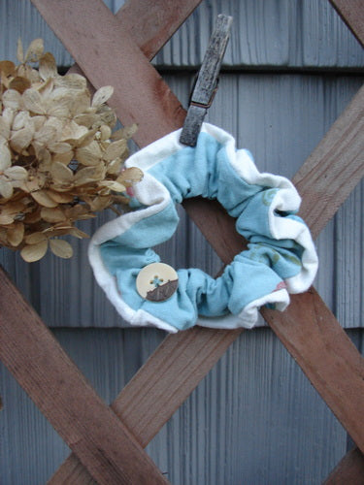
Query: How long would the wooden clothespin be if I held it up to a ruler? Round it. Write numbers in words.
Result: seven centimetres
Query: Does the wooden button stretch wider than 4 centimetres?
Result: no
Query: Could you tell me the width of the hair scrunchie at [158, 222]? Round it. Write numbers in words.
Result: twelve centimetres
